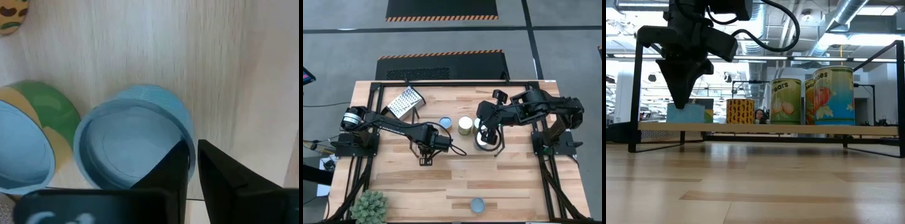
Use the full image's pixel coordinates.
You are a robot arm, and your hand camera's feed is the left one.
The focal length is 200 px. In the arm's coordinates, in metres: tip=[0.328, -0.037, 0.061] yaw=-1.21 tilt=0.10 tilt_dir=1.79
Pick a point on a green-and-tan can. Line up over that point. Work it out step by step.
Green-and-tan can: pixel (17, 140)
Spot straight below the gripper: (191, 131)
Error right in the picture: about -0.101 m
Error up in the picture: about 0.001 m
Picture right, in the arm's axes = (cos(yaw), sin(yaw)) = (cos(-1.21), sin(-1.21)) = (0.353, -0.936)
Picture up, in the arm's axes = (-sin(yaw), cos(yaw)) = (0.936, 0.353)
Move = error right * picture right + error up * picture up = -0.101 * (0.353, -0.936) + 0.001 * (0.936, 0.353) = (-0.035, 0.095) m
Goal = tip + move = (0.328, -0.037) + (-0.035, 0.095) = (0.293, 0.058) m
Length of the move = sqrt((-0.035)^2 + 0.095^2) = 0.101 m
Lined up before the move (within 0.02 m)? 0.101 >= 0.02, so no
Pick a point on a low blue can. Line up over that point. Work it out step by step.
Low blue can: pixel (134, 146)
Spot straight below the gripper: (191, 131)
Error right in the picture: about -0.033 m
Error up in the picture: about -0.003 m
Picture right, in the arm's axes = (cos(yaw), sin(yaw)) = (cos(-1.21), sin(-1.21)) = (0.353, -0.936)
Picture up, in the arm's axes = (-sin(yaw), cos(yaw)) = (0.936, 0.353)
Move = error right * picture right + error up * picture up = -0.033 * (0.353, -0.936) + (-0.003) * (0.936, 0.353) = (-0.014, 0.030) m
Goal = tip + move = (0.328, -0.037) + (-0.014, 0.030) = (0.314, -0.007) m
Length of the move = sqrt((-0.014)^2 + 0.030^2) = 0.033 m
Lined up before the move (within 0.02 m)? 0.033 >= 0.02, so no
